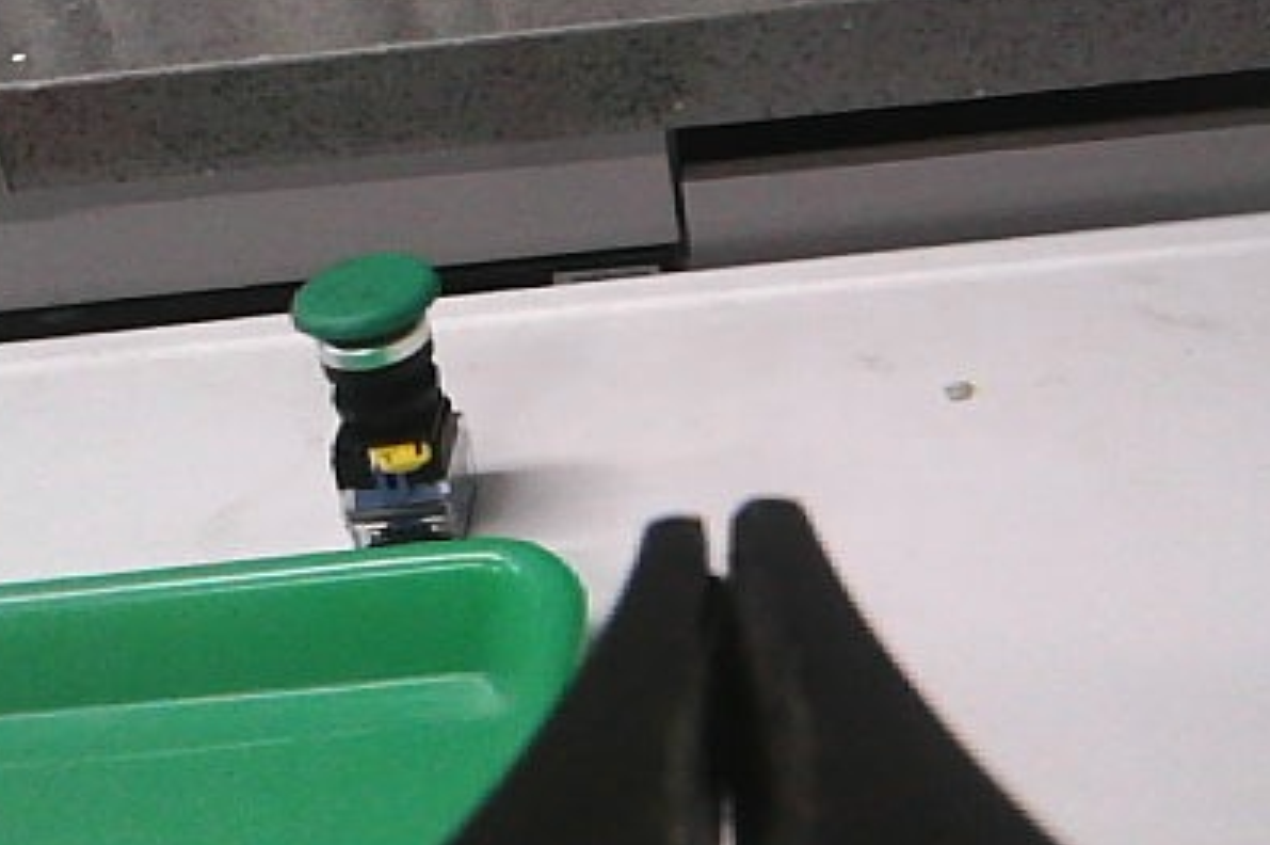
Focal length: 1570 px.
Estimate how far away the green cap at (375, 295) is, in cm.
40.3
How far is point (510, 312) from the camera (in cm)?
54.9
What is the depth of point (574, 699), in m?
0.09
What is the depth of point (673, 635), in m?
0.09
